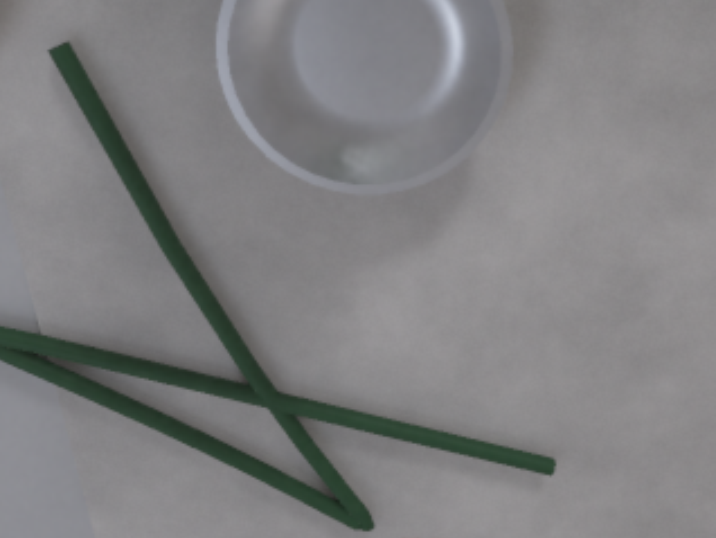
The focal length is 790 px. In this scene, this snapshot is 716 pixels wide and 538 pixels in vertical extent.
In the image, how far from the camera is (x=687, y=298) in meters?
0.250

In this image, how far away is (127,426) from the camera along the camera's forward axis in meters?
0.290

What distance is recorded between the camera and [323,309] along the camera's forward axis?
260 mm

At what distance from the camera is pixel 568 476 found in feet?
0.956

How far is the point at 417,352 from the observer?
267 millimetres

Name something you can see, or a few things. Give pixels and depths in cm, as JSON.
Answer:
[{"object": "bowl", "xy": [363, 48], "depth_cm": 21.1}]
